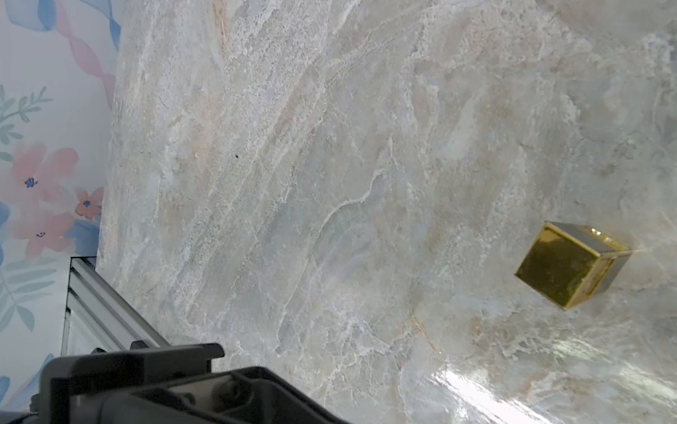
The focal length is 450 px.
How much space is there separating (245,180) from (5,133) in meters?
0.35

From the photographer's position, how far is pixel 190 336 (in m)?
0.45

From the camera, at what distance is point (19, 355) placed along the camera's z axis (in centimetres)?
62.4

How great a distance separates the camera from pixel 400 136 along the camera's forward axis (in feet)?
0.97

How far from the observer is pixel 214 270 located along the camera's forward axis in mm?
428

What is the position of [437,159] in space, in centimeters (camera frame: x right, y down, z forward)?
(6.2, -2.9, 27.4)

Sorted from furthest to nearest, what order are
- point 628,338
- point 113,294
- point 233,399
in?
point 113,294 > point 628,338 > point 233,399

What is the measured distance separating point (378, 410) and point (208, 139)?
0.914 feet

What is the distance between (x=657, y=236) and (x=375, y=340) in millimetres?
177

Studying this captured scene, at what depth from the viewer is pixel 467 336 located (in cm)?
25.3

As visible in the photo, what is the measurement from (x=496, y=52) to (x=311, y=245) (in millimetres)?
178

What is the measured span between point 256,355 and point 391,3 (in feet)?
0.90

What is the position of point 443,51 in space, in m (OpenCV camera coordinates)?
(0.064, -0.088, 0.276)

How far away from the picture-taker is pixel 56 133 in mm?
598

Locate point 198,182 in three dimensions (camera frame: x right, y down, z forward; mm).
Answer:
(-133, -23, 449)

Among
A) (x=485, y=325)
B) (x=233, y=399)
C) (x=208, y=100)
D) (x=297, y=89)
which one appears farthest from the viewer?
(x=208, y=100)

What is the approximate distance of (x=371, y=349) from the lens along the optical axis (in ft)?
0.99

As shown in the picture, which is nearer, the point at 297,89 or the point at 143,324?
the point at 297,89

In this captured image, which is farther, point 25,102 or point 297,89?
point 25,102

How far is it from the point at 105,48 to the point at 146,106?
6.11 inches

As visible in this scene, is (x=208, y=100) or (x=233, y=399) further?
(x=208, y=100)

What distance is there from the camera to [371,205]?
1.008 feet

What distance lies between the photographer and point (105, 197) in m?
0.59
